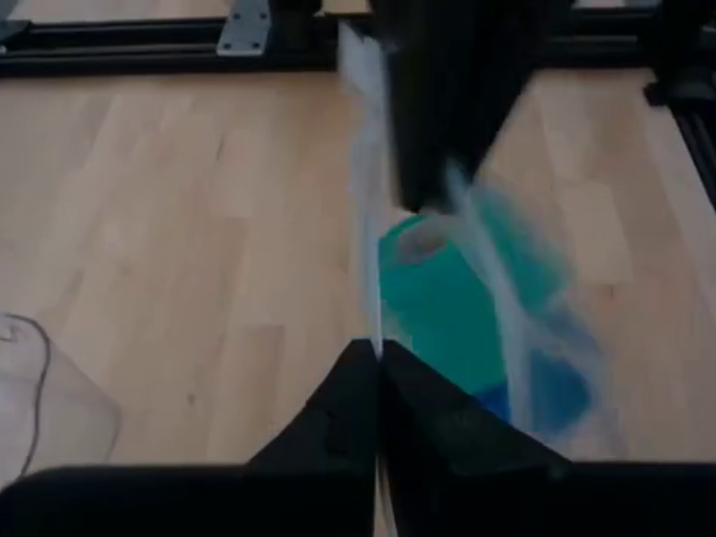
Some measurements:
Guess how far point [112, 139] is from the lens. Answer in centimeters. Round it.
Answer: 47
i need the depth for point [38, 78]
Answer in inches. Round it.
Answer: 21
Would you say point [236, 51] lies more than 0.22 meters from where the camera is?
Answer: Yes.
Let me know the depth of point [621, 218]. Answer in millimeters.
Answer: 402
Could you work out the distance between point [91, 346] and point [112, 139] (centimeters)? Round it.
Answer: 23
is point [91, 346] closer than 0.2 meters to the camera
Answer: No.
